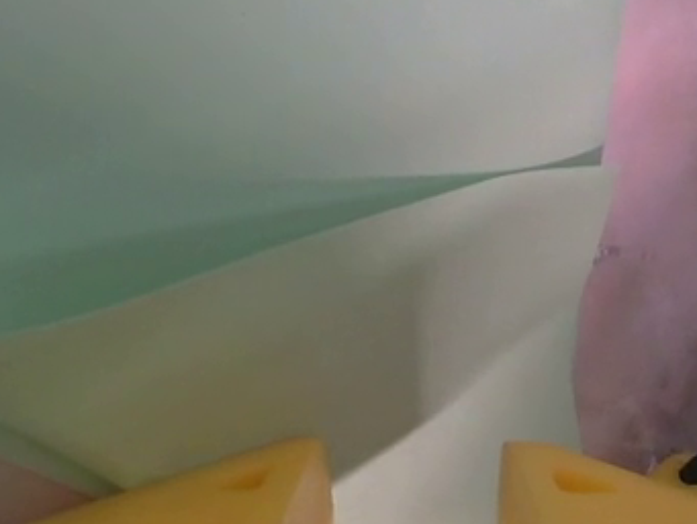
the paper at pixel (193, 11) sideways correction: left 0.020 meters
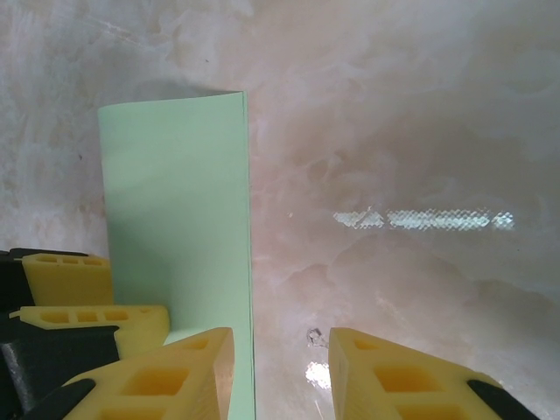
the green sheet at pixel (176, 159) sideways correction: left 0.055 meters
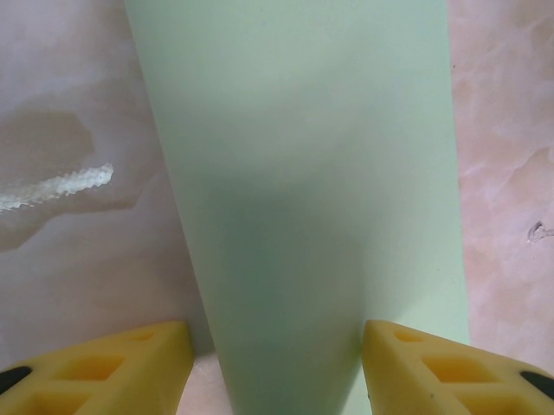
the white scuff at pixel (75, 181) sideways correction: left 0.046 meters
